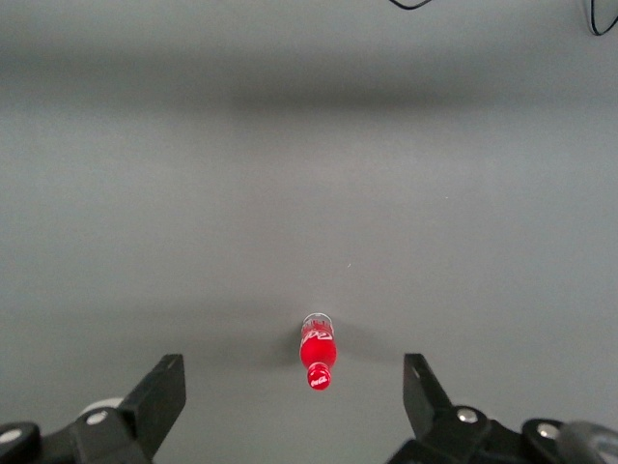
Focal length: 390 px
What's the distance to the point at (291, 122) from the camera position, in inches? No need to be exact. 24
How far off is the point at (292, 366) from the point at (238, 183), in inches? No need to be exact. 13
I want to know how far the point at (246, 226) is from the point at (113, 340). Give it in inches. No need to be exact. 12
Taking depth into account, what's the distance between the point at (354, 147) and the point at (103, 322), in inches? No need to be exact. 20
